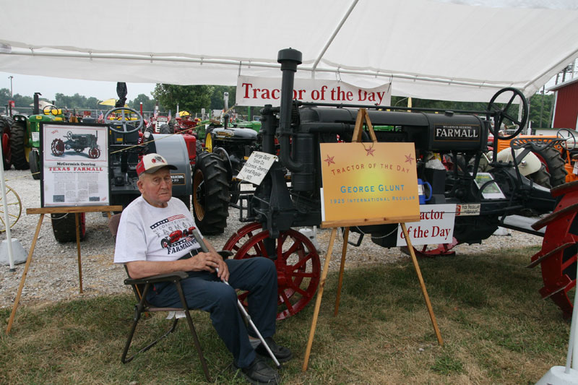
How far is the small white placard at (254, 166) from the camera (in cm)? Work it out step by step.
Opposite edges: (267, 153), (246, 181)
Real span ~ 28.8 cm
Apparent span = sqrt((267 - 246)**2 + (181 - 153)**2) = 35 px
Focal length ~ 400 px
Distance = focal length * real span / apparent span = 400 * 28.8 / 35 = 329.1 cm
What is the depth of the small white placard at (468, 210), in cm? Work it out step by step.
Opposite edges: (456, 210), (480, 209)
Real span ~ 22.9 cm
Apparent span = sqrt((480 - 456)**2 + (210 - 209)**2) = 24 px
Distance = focal length * real span / apparent span = 400 * 22.9 / 24 = 381.7 cm
